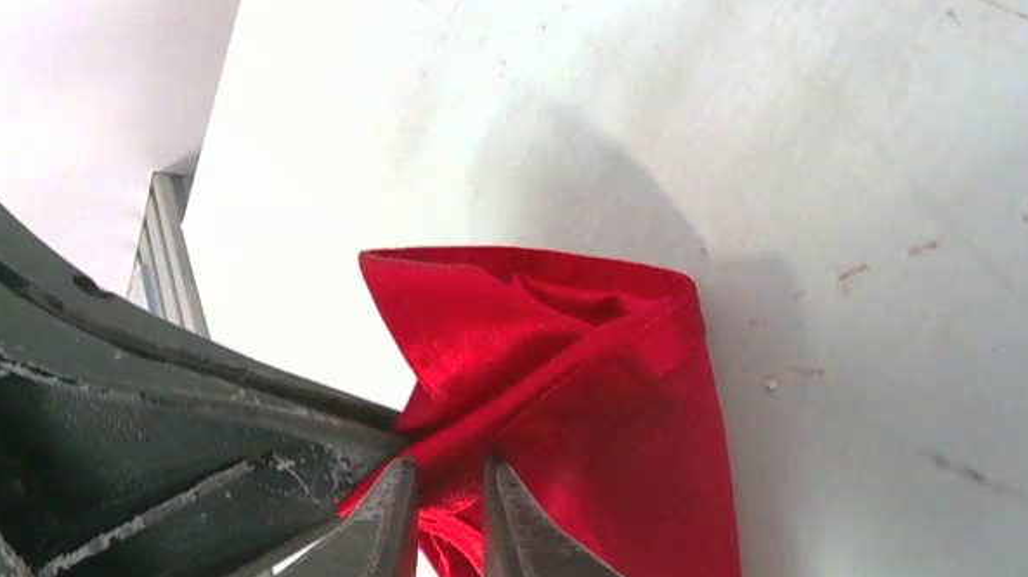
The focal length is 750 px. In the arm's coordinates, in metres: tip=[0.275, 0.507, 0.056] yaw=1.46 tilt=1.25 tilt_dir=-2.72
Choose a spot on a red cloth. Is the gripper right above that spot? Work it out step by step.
Red cloth: pixel (550, 342)
Where the gripper would land: (449, 471)
Gap right in the image ≈ 0.017 m
Gap up in the image ≈ 0.024 m
Image right, in the arm's axes = (cos(yaw), sin(yaw)) = (cos(1.46), sin(1.46)) = (0.111, 0.994)
Image up, in the arm's axes = (-sin(yaw), cos(yaw)) = (-0.994, 0.111)
Move = gap right · image right + gap up · image up = 0.017 · (0.111, 0.994) + 0.024 · (-0.994, 0.111) = (-0.022, 0.020) m
New position = tip + move = (0.275, 0.507) + (-0.022, 0.020) = (0.253, 0.527) m
Length of the move = √((-0.022)² + 0.020²) = 0.030 m
Lined up (within 0.02 m)? 0.030 ≥ 0.02, so no
